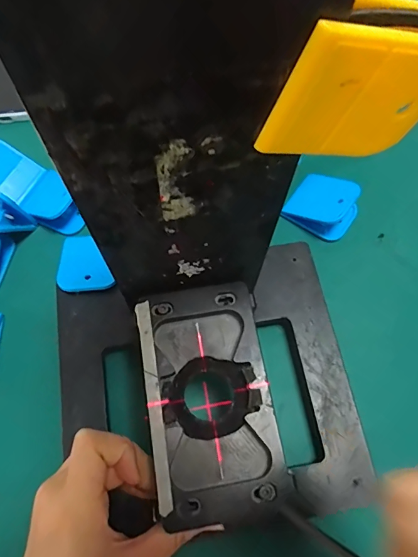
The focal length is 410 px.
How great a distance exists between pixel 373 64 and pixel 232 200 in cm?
7.7

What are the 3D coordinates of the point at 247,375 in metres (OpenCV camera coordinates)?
(0.023, 0.057, 0.240)

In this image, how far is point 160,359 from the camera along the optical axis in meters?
0.24

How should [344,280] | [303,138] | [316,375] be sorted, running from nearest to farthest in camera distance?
[303,138]
[316,375]
[344,280]

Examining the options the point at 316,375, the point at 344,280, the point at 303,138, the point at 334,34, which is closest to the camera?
the point at 334,34

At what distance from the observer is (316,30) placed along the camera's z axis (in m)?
0.11

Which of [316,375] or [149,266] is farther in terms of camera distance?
[316,375]

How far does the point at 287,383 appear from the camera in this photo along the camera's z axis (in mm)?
299

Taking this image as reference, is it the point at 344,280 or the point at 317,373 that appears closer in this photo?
the point at 317,373

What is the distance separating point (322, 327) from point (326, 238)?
0.278 feet

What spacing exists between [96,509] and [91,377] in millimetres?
100

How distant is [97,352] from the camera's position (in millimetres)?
293

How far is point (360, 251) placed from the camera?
34.9cm

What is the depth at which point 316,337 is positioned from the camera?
303mm

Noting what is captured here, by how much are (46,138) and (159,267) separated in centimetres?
11.3

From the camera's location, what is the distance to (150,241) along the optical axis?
0.20 meters

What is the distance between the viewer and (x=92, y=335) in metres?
0.29

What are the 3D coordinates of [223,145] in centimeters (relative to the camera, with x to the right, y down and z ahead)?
(0.5, -4.7, 14.5)

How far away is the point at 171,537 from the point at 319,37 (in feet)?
0.79

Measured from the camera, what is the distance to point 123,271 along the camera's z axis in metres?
0.23

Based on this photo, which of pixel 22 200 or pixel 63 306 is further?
pixel 22 200

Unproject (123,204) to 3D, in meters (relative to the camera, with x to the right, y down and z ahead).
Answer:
(-0.035, -0.030, 0.170)
